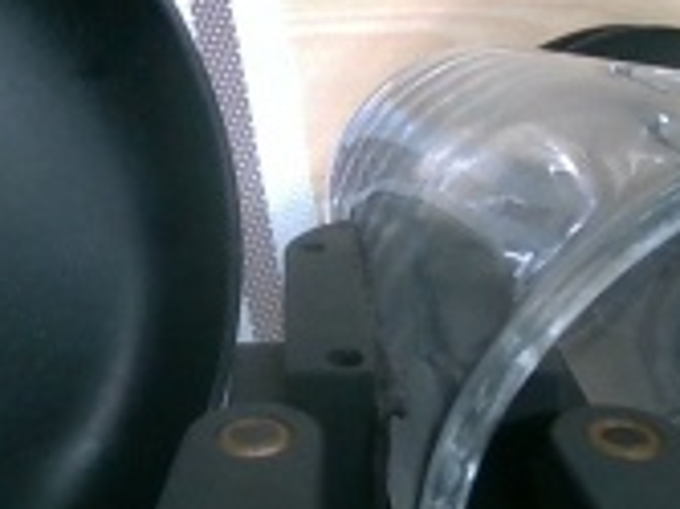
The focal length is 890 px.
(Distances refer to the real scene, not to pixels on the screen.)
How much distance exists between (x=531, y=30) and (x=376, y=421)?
0.23 meters

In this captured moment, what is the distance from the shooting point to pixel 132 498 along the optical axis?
19.7 cm

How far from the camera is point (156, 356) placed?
0.20 metres

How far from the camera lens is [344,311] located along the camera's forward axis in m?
0.10

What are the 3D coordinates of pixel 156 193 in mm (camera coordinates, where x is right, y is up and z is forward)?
(-43, 14, 203)

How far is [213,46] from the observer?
228 millimetres

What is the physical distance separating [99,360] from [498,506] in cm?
13.8

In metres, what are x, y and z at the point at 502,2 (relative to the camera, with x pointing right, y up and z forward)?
(0.051, 0.080, 0.280)

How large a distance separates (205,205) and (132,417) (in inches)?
2.02

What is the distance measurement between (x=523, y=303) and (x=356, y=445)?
20mm

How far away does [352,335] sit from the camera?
91 millimetres

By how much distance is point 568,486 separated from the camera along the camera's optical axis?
70mm

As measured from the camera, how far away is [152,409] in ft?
0.66

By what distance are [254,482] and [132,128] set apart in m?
0.14

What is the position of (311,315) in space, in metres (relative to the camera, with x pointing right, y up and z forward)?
(-0.003, -0.007, 0.096)

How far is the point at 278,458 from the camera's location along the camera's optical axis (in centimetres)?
7.2

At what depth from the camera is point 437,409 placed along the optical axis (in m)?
0.08
